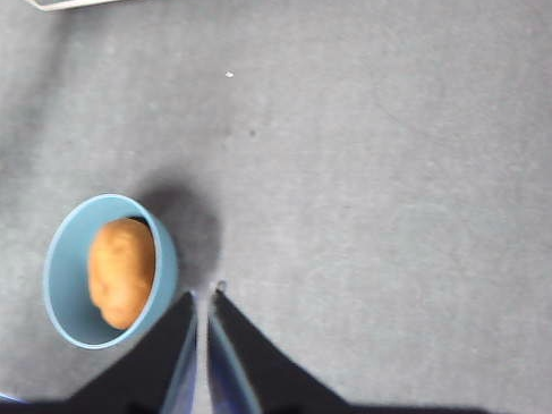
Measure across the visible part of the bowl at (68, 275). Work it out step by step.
Real span ≈ 12.3 cm
Edge pixels: (54, 326), (159, 221)
Span in the image = √((159 − 54)² + (326 − 221)²) = 148 px
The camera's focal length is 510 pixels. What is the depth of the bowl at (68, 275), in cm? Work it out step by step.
Distance = focal length × real span / span in the image = 510 × 12.3 / 148 = 42.4 cm
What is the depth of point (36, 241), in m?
0.532
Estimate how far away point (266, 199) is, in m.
0.403
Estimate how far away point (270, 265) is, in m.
0.389
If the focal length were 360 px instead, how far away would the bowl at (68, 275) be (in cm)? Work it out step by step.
Distance = focal length × real span / span in the image = 360 × 12.3 / 148 = 29.9 cm
